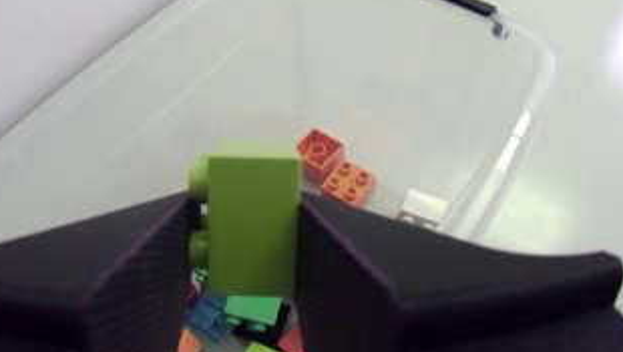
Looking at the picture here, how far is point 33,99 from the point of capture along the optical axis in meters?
0.444

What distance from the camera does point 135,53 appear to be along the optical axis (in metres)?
0.220

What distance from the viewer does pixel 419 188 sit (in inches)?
14.29

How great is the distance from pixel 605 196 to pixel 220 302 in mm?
329

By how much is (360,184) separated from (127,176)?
6.73 inches

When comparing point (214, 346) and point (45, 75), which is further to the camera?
point (45, 75)

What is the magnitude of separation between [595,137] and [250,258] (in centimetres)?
40.4

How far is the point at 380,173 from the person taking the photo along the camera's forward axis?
37.1 centimetres

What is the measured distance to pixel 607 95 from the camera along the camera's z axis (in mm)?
399

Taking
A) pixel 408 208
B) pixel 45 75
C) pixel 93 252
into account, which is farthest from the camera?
pixel 45 75

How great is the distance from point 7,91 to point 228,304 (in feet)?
1.162

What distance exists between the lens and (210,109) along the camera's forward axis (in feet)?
0.908

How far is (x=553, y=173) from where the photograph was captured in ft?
1.189

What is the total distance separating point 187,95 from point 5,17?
0.277 meters

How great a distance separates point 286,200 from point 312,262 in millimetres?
15

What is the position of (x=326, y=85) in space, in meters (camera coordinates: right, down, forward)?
(0.012, -0.067, 0.335)

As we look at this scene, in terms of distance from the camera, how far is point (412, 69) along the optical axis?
273 millimetres

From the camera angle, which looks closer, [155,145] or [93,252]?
[93,252]

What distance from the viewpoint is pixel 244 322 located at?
0.282 meters

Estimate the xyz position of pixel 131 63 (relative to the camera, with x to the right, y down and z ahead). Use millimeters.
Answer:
(-94, -57, 219)

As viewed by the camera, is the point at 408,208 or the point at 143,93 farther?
the point at 408,208

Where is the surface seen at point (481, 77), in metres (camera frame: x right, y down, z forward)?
(0.097, -0.051, 0.242)

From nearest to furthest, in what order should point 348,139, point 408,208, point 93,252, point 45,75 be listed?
point 93,252, point 408,208, point 348,139, point 45,75
